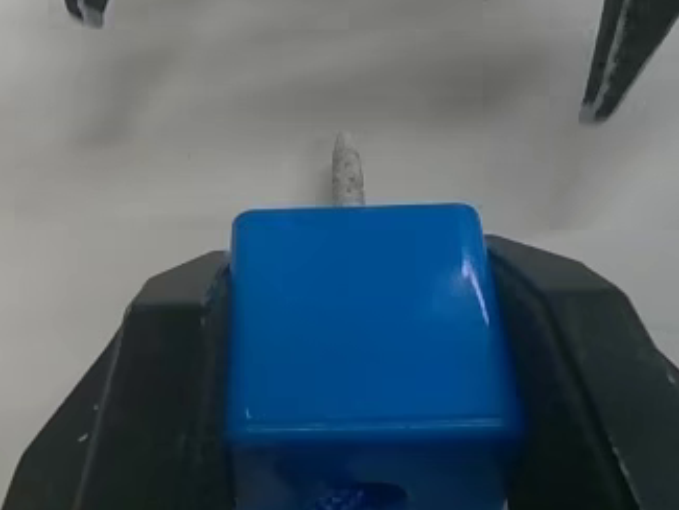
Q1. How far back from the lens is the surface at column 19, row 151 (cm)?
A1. 13.8

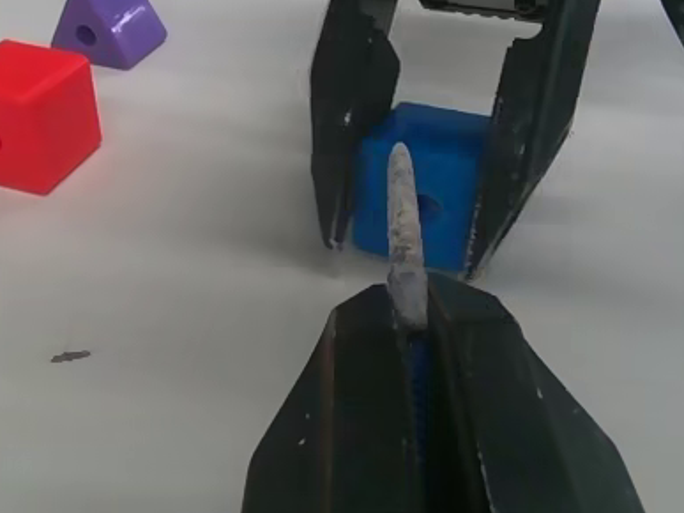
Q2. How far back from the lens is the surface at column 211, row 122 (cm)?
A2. 21.9

